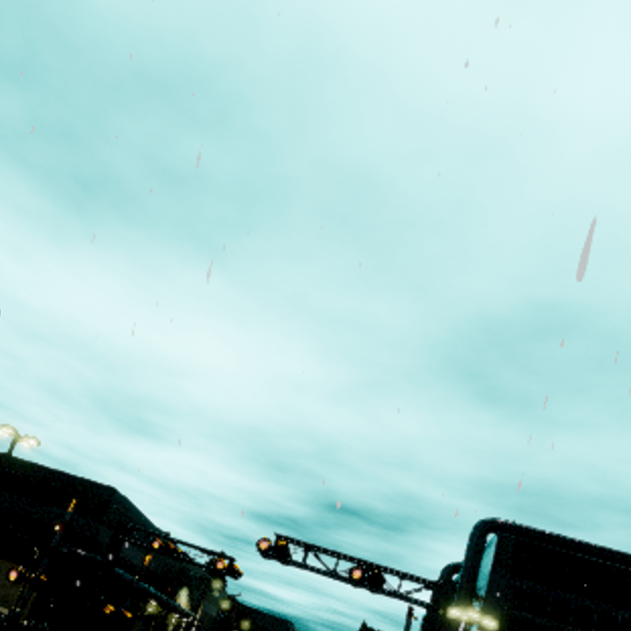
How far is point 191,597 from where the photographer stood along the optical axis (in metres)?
63.0

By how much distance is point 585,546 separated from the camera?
37737 mm

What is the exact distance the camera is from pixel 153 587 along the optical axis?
50686mm

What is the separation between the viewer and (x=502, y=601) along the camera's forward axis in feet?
116

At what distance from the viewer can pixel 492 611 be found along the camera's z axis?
34959 millimetres

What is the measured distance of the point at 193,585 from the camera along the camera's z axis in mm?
62441
